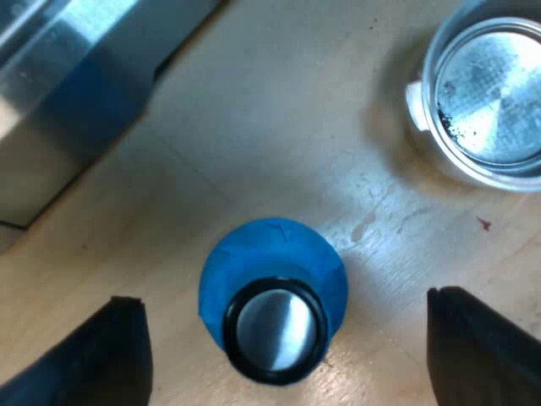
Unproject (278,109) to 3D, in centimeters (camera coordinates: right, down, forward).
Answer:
(0.0, -3.8, 18.4)

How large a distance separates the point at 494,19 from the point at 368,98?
47 millimetres

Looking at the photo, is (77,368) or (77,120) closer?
(77,368)

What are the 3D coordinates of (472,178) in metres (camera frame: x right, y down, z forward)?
(0.059, -0.011, 0.157)

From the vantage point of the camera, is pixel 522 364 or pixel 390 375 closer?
pixel 522 364

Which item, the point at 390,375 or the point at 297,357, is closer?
the point at 297,357

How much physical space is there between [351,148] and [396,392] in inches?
3.48

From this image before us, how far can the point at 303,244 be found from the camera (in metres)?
0.169

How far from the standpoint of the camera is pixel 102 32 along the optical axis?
13.2 centimetres

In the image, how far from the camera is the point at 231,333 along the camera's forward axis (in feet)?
0.372

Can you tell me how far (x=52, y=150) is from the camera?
0.150m

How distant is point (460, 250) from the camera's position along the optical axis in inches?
7.28

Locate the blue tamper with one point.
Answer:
(272, 309)

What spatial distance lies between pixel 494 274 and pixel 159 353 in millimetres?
123

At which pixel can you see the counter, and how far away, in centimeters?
(279,127), 18.4 centimeters

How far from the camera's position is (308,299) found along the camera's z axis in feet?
0.373

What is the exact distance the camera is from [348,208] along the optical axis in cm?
18.4

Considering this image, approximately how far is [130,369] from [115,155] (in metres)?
0.098

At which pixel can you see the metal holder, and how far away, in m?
(486,92), 0.165 m

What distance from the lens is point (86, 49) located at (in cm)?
13.2
